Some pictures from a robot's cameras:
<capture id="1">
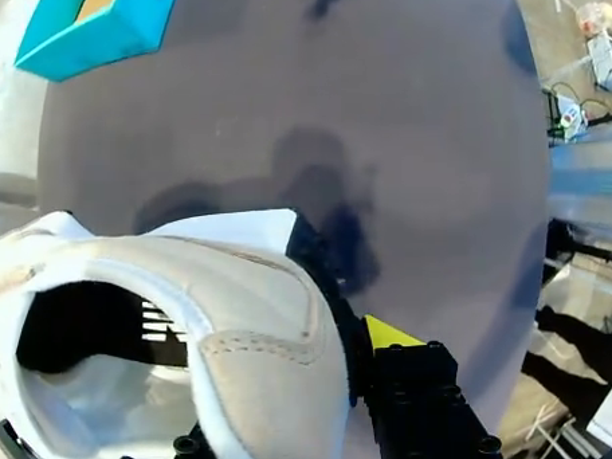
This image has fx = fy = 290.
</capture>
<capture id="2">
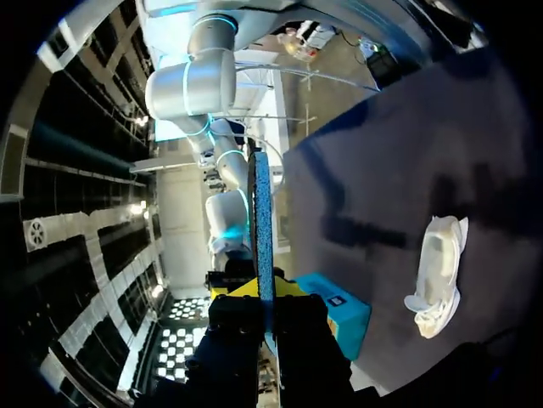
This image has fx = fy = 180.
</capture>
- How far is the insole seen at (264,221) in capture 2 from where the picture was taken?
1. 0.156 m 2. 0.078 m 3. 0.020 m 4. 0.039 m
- 2
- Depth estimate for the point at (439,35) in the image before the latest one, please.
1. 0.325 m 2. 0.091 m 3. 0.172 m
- 1
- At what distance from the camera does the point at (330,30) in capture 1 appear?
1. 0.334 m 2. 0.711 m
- 1
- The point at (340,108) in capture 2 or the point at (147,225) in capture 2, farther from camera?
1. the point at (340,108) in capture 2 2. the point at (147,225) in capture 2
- 2
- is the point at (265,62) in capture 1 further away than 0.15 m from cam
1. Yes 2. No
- 1
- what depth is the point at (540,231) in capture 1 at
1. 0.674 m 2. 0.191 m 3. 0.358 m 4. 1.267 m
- 3
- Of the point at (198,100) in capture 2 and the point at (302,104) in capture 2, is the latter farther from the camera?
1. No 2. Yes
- 2
